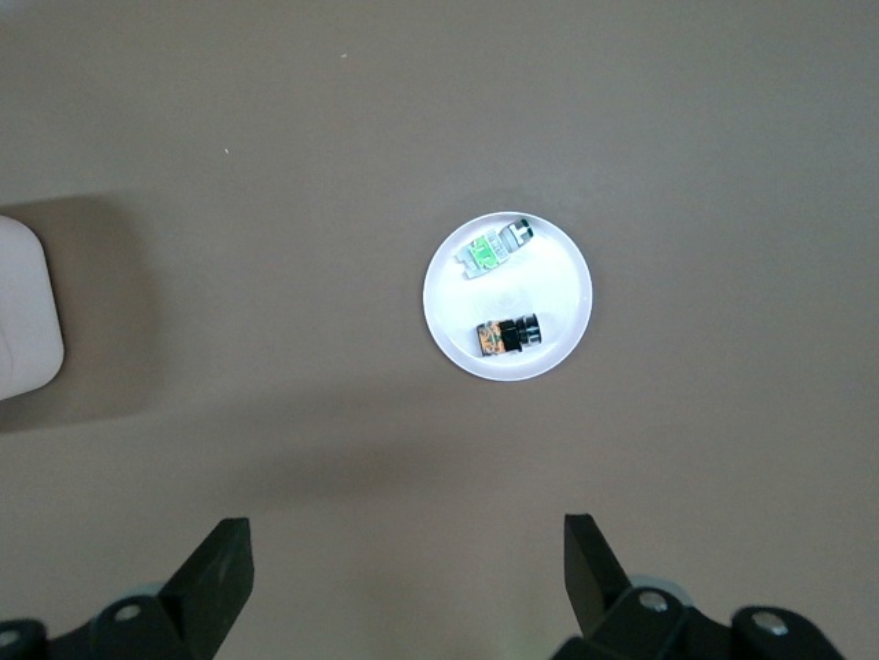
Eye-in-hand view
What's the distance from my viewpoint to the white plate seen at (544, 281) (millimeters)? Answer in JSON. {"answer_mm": 591}
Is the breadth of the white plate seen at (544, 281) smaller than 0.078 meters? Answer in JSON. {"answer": false}
